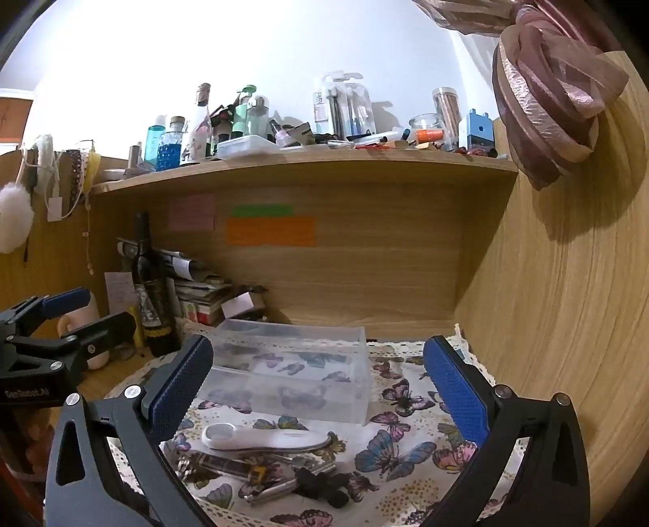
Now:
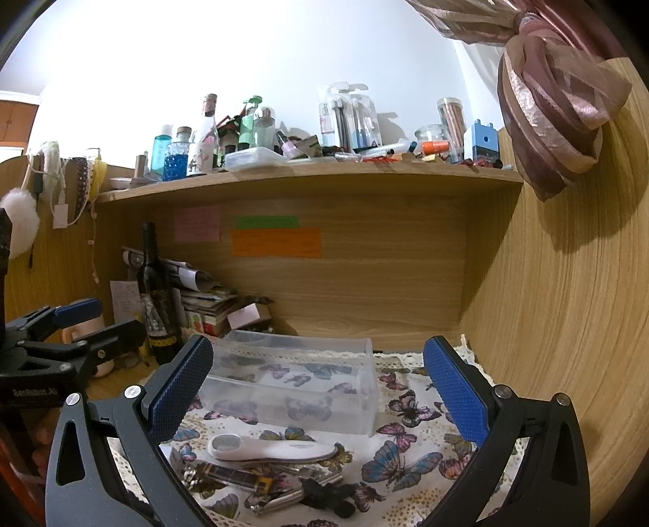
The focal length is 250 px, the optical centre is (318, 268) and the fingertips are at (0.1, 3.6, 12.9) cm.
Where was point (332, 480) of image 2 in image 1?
[325, 469]
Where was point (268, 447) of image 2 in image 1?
[262, 436]
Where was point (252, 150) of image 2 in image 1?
[245, 138]
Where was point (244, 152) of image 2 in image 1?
[236, 140]
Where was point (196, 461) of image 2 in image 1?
[190, 451]
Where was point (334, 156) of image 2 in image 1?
[327, 144]
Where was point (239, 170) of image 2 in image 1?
[231, 158]
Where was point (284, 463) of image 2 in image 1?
[277, 452]
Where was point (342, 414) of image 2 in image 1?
[335, 403]
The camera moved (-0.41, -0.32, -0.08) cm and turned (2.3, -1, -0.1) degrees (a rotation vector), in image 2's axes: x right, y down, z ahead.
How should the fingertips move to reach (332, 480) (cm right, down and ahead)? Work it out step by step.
In image 1: (325, 469)
Lens distortion: too large to triangulate
Depth by eye ≈ 20.3 cm
Right of the camera ≈ 1.6 cm
Down from the camera ≈ 23.7 cm
Offset = (right, down, depth) − fingertips = (1.6, 23.7, 20.3) − (0.1, 3.6, 12.9) = (1.5, 20.1, 7.4) cm
Between the fingers? no
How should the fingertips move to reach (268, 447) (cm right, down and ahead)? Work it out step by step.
In image 1: (262, 436)
Lens distortion: too large to triangulate
Depth by eye ≈ 23.0 cm
Right of the camera ≈ -5.7 cm
Down from the camera ≈ 20.8 cm
Offset = (right, down, depth) − fingertips = (-5.7, 20.8, 23.0) − (0.1, 3.6, 12.9) = (-5.8, 17.2, 10.1) cm
Between the fingers? no
